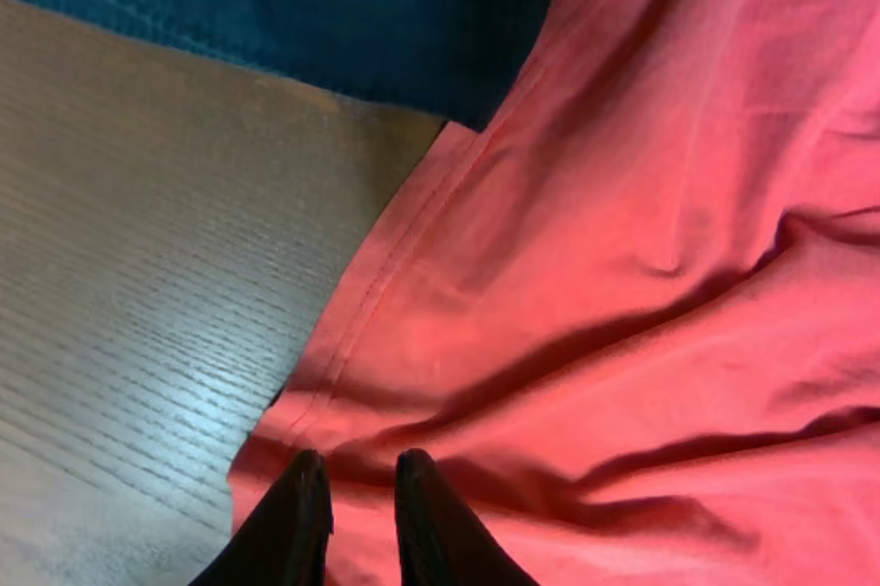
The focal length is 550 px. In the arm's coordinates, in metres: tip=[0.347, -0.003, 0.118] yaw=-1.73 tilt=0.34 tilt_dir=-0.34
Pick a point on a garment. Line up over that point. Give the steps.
Garment: pixel (607, 325)
Going straight down, the gripper lands at: (341, 329)
Gap right in the image ≈ 0.109 m
Gap up in the image ≈ 0.001 m
Image right, in the arm's axes = (cos(yaw), sin(yaw)) = (cos(-1.73), sin(-1.73)) = (-0.159, -0.987)
Image up, in the arm's axes = (-sin(yaw), cos(yaw)) = (0.987, -0.159)
Move = gap right × image right + gap up × image up = 0.109 × (-0.159, -0.987) + 0.001 × (0.987, -0.159) = (-0.016, -0.108) m
Target = tip + move = (0.347, -0.003) + (-0.016, -0.108) = (0.331, -0.111) m
Length of the move = √((-0.016)² + (-0.108)²) = 0.109 m
Lined up already (within 0.02 m)? 0.109 ≥ 0.02, so no
